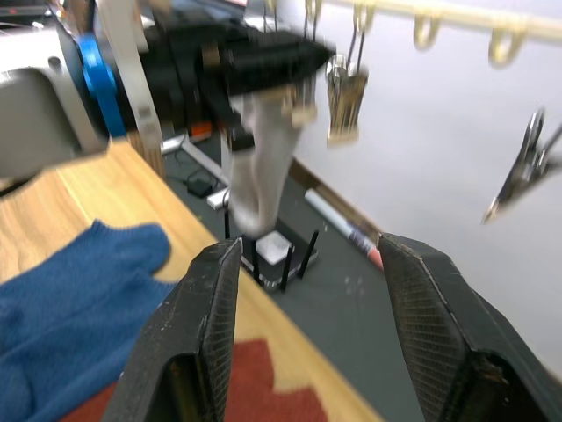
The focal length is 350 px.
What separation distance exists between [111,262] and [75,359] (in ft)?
0.334

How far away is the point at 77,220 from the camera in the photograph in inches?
15.46

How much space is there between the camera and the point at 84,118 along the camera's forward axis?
16.7 centimetres

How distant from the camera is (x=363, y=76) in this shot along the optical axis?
217 millimetres

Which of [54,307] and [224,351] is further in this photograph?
[54,307]

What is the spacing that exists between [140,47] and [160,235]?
24.6cm

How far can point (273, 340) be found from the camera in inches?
11.96

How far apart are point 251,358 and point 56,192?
1.067 feet

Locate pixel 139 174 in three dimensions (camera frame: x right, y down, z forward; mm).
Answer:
(-194, -46, 464)

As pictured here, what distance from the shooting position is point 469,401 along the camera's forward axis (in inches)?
2.40

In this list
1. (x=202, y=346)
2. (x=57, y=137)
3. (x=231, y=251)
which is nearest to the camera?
(x=202, y=346)

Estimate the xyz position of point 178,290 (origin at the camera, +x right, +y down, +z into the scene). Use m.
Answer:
(-0.022, 0.017, 0.072)

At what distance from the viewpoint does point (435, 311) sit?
6.7 centimetres

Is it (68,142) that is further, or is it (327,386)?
(327,386)

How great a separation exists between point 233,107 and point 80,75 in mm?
76

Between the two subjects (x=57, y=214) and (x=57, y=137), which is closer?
(x=57, y=137)

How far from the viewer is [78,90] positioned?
0.160 meters

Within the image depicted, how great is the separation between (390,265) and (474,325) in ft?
0.118

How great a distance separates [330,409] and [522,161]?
21.8 cm

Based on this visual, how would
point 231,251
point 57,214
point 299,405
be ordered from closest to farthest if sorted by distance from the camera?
point 231,251
point 299,405
point 57,214

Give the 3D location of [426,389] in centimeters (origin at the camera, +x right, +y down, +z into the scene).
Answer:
(3.0, 3.8, 7.1)

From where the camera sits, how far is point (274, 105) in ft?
0.749

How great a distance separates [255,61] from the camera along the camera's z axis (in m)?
0.189
